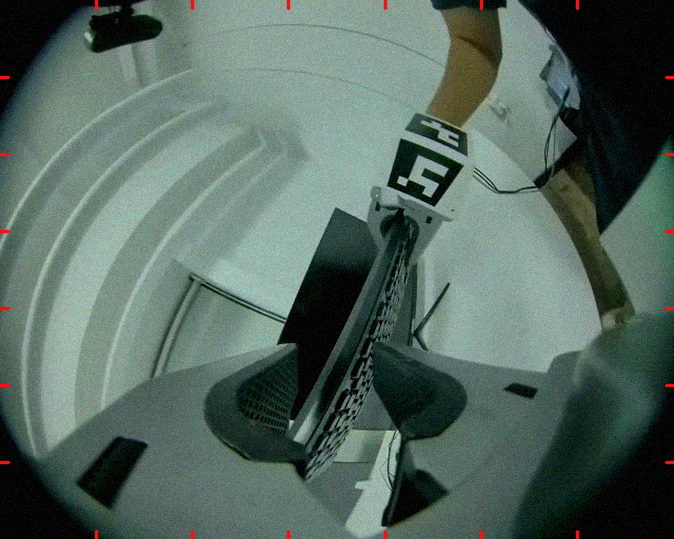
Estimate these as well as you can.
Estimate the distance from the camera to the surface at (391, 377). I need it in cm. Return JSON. {"result_cm": 7.1}
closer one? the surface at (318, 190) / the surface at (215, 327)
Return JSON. {"result": "surface at (215, 327)"}
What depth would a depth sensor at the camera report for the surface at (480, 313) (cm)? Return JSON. {"result_cm": 34.5}
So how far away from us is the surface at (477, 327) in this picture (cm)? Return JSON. {"result_cm": 34.2}
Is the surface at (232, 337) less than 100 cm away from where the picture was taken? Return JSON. {"result": true}
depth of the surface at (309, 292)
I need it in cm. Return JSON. {"result_cm": 39.9}
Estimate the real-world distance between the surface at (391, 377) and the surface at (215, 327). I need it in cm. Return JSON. {"result_cm": 87.6}
